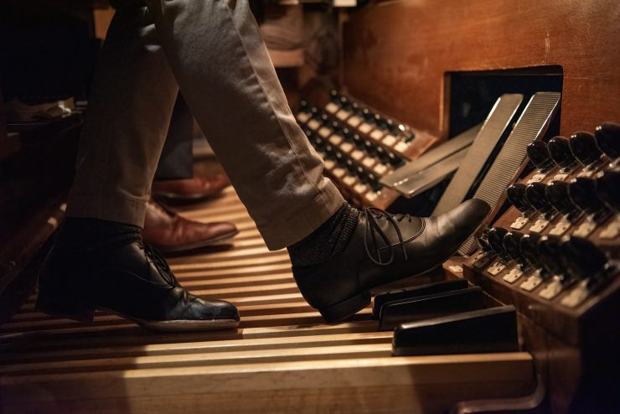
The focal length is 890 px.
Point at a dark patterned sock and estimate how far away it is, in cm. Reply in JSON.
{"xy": [95, 235], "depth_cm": 121.2}
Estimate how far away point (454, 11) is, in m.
1.586
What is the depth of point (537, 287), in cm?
109.2
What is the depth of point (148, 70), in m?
1.255
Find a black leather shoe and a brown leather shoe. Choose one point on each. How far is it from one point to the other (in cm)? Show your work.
Black leather shoe: at (126, 291), depth ≈ 120.5 cm
Brown leather shoe: at (181, 230), depth ≈ 164.4 cm
Gap across the image ≈ 7.0 cm
Depth gap = 164.4 - 120.5 = 43.9 cm
Straight-line distance = sqrt(gap across the image^2 + depth gap^2) = sqrt(7.0^2 + 43.9^2) = 44.5 cm
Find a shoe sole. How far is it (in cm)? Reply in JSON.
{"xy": [156, 326], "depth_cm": 121.1}
